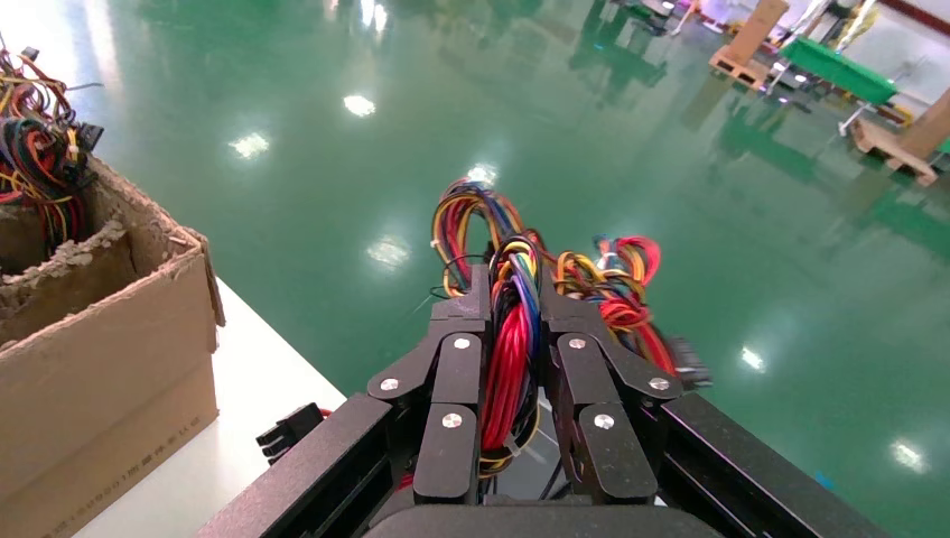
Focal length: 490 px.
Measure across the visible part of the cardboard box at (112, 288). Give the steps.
Actual size ≈ 29.9 cm
Edge pixels: (112, 170), (112, 501)
Size in the image = 501 - 170 = 331 px
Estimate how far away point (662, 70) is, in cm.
421.0
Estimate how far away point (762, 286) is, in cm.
231.7
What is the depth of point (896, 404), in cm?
201.9
